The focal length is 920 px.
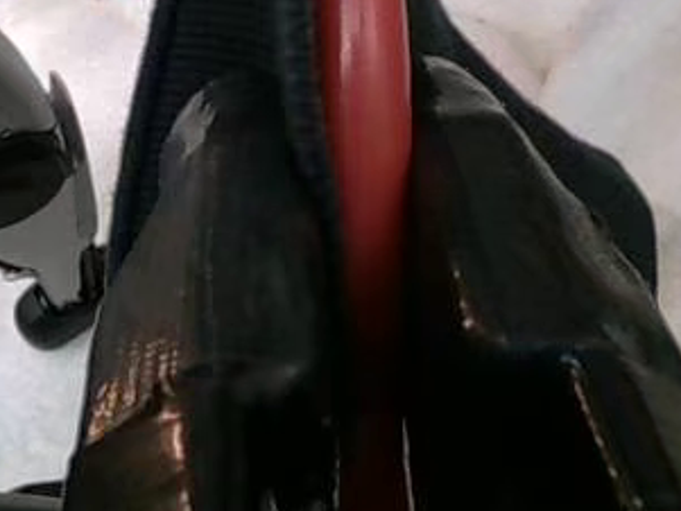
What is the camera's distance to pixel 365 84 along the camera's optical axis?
71 mm

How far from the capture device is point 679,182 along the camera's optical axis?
879 millimetres

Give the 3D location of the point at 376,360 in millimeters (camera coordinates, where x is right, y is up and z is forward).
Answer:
(3, -8, 73)

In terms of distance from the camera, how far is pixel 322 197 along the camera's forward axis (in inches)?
2.76

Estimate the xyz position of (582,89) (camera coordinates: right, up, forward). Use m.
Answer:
(0.242, 0.167, 0.909)

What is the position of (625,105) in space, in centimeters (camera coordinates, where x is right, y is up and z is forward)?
(28.1, 14.9, 90.2)

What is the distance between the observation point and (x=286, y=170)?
0.071m

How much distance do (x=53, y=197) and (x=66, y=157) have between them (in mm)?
29

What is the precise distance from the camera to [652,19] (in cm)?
92.4

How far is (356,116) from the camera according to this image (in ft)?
0.232

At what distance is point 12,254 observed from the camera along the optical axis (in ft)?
1.921

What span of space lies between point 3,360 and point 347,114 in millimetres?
875

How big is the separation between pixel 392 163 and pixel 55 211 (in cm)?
52.0

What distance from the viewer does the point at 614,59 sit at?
36.02 inches

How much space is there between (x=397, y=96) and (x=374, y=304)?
16mm

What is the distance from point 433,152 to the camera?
0.235 feet
